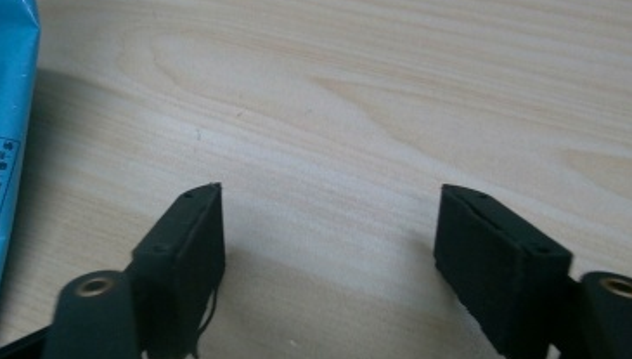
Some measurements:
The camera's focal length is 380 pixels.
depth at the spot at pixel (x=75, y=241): 11 cm
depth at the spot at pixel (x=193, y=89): 14 cm
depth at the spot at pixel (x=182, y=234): 7 cm
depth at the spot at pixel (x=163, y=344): 7 cm
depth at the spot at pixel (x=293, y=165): 12 cm
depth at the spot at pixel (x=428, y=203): 12 cm
